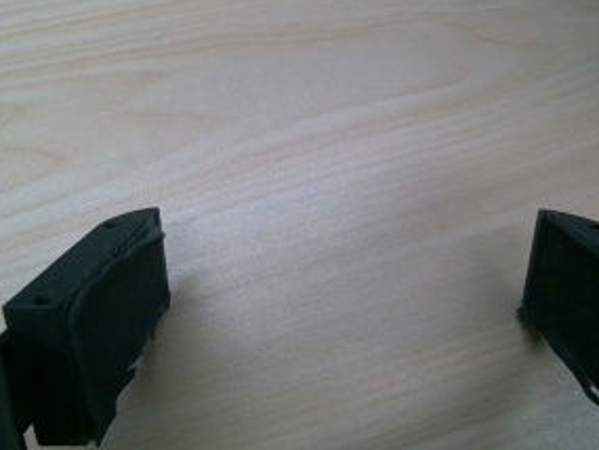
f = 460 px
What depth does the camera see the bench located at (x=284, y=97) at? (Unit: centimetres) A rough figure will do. 13 centimetres
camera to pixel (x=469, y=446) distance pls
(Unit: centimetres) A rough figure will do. 9 centimetres
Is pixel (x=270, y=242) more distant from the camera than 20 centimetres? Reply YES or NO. NO
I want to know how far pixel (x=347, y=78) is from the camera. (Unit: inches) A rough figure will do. 5 inches
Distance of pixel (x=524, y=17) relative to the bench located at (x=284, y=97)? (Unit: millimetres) 87 millimetres
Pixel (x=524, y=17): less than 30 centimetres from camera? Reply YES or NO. YES
